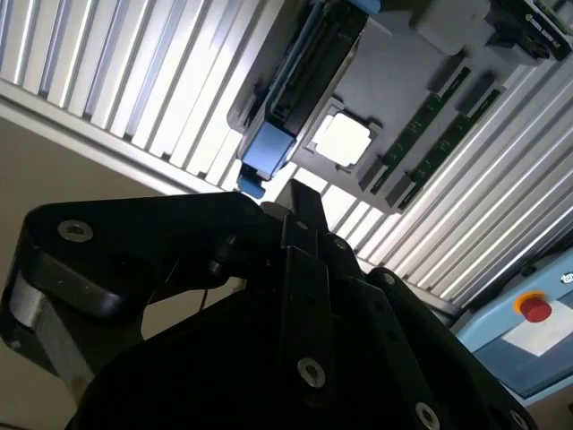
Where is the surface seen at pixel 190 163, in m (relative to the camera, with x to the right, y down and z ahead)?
(-0.098, -0.052, 0.362)

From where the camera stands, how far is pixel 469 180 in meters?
0.381

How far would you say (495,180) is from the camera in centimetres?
38.3

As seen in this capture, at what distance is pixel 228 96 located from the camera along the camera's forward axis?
1.086 feet

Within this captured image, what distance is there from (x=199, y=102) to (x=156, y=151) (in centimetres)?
6.8

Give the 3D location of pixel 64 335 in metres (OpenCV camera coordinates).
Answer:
(-0.041, 0.023, 0.065)

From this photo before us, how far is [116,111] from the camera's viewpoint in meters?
0.335

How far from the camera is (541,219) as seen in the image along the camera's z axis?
0.409 metres

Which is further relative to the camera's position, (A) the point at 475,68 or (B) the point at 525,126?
(B) the point at 525,126

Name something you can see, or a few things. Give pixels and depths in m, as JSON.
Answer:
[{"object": "disk", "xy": [309, 72], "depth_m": 0.178}]

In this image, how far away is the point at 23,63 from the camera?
0.313 metres

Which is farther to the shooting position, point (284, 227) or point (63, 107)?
point (63, 107)

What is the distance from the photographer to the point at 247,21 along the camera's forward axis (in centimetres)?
30.1

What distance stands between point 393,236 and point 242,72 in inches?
9.61

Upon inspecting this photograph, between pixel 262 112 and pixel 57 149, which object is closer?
pixel 262 112

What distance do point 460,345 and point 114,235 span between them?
0.094m

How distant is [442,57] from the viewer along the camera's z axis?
31.2cm

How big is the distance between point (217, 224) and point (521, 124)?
0.370 m
